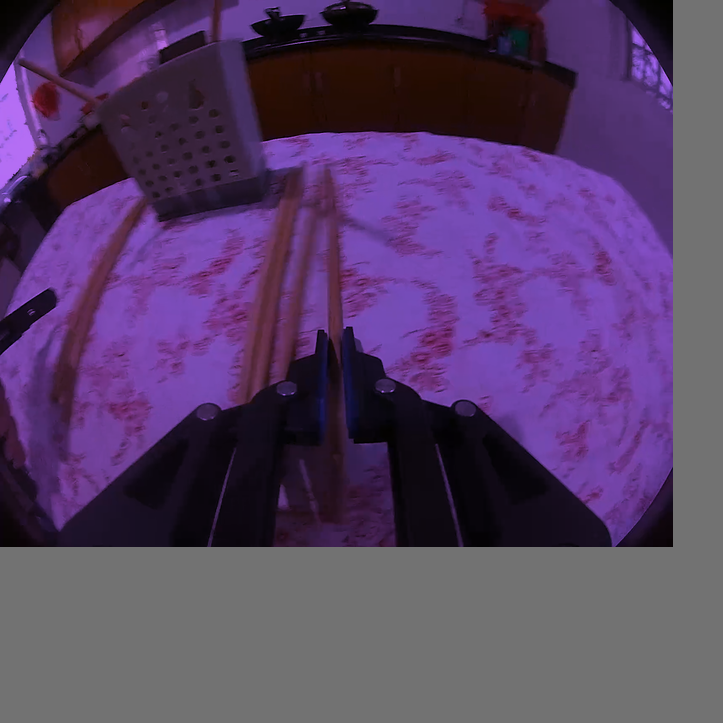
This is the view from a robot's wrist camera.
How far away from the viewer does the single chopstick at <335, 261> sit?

The single chopstick at <335, 261> sits 0.163 m from the camera.

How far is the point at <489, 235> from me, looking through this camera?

The z-distance from the camera to the point at <489, 235> is 0.170 m.

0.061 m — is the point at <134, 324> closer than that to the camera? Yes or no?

no

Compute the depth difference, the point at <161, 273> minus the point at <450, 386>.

Relative to the camera, the point at <161, 273> is deeper than the point at <450, 386> by 0.062 m.

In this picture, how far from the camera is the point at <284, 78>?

The distance from the camera to the point at <284, 78> is 0.967 m.

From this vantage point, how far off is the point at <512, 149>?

The point at <512, 149> lies at roughly 0.268 m from the camera.

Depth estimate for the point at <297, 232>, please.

The picture puts the point at <297, 232> at a depth of 0.184 m.

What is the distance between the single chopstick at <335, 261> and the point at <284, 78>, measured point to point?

Measured point to point, the single chopstick at <335, 261> and the point at <284, 78> are 1.258 m apart.

